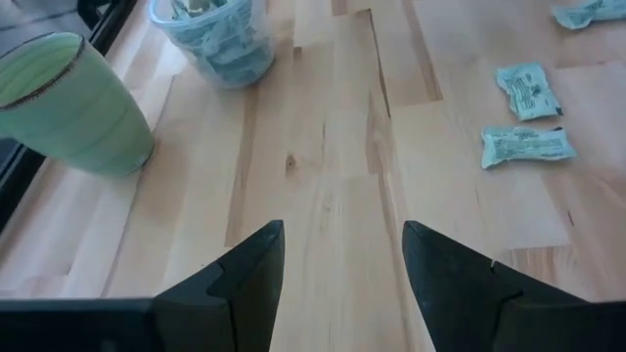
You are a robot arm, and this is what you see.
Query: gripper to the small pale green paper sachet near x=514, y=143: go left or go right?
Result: Right
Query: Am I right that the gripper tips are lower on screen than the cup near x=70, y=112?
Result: Yep
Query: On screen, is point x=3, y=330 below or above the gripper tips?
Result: Below
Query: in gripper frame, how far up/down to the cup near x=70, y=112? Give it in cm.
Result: Up: 2.4 cm
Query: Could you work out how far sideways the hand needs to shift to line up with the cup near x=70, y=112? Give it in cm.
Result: Left: 18.3 cm
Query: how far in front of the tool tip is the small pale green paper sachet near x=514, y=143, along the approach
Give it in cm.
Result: 11.4 cm
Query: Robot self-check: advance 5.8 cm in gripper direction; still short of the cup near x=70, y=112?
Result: Yep
